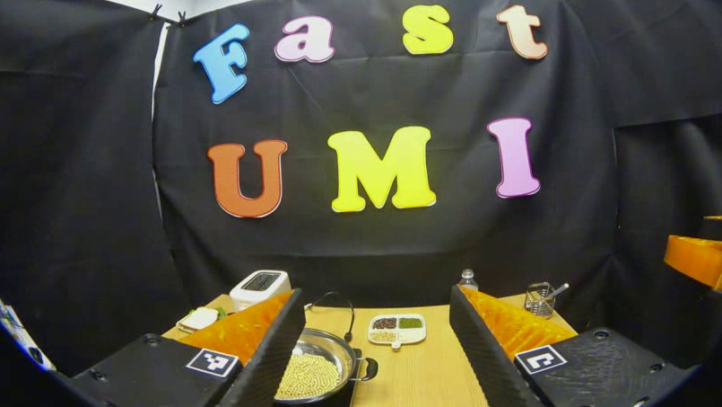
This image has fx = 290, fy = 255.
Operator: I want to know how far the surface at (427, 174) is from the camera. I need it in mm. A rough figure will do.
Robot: 909 millimetres
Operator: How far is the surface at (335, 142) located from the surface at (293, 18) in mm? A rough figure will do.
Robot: 599 millimetres
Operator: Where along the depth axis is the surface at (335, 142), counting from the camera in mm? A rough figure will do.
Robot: 933 millimetres
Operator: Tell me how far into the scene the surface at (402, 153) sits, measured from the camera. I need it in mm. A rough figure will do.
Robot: 914 millimetres
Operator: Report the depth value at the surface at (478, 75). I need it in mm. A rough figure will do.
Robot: 828 millimetres
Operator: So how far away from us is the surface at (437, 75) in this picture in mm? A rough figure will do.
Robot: 851 millimetres
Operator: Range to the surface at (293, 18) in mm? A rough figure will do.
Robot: 867 millimetres
